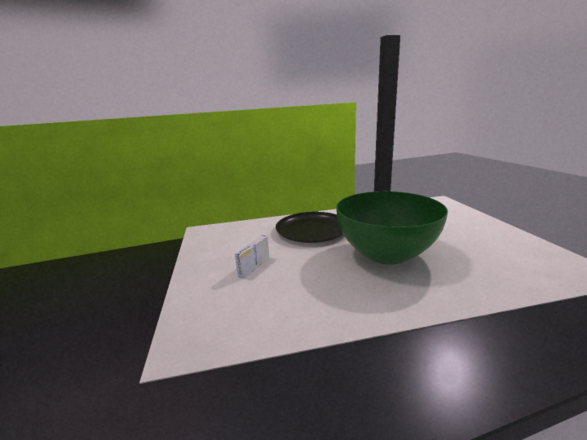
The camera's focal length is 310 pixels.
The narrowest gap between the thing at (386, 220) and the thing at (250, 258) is 4.6 inches.
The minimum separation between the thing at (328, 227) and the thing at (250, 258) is 2.3 inches.
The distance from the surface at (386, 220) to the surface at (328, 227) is 4.7 inches.
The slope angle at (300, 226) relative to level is 0 deg.
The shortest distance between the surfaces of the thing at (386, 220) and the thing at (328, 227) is 1.3 inches.
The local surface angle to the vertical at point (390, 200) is 9 deg.
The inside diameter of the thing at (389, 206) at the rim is 6.3 inches.
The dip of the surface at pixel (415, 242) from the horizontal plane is 74 deg.
